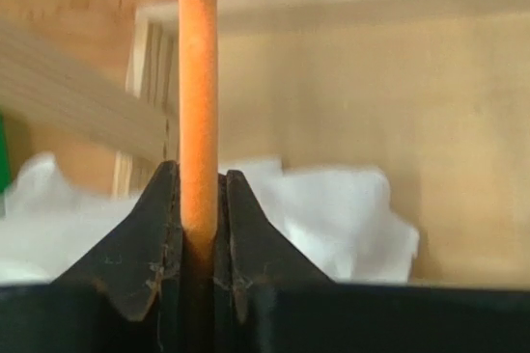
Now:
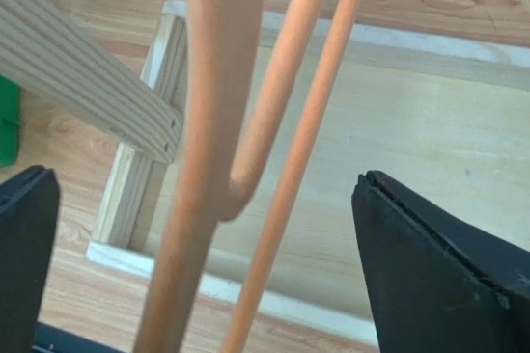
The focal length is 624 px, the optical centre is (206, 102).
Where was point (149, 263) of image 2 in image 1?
hidden
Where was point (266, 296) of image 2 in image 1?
hidden
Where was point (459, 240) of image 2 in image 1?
on the gripper
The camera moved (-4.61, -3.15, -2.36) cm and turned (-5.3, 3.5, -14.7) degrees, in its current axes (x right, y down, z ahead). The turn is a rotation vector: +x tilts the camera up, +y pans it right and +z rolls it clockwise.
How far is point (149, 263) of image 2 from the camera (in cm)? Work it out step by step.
Match in image 1: hidden, so can't triangulate
Estimated depth ≈ 52.8 cm
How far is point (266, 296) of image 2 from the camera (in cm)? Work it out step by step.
Match in image 1: hidden, so can't triangulate
Estimated depth ≈ 49.7 cm
